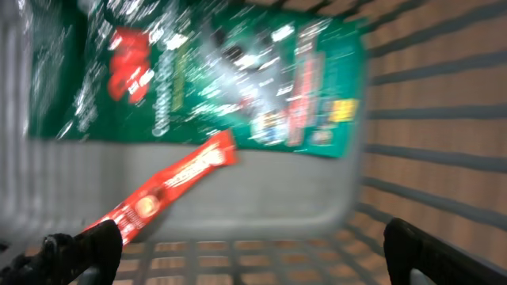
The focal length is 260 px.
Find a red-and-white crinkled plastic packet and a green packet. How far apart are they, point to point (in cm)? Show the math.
Red-and-white crinkled plastic packet: pixel (169, 183), depth: about 24.2 cm
Green packet: pixel (203, 67), depth: about 23.5 cm
Offset across the image: about 11.2 cm
Depth offset = 24.2 - 23.5 = 0.7 cm
Distance = sqrt(offset across the image^2 + depth offset^2) = sqrt(11.2^2 + 0.7^2) = 11.2 cm
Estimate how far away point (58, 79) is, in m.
0.21
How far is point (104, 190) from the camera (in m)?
0.23
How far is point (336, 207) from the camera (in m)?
0.28
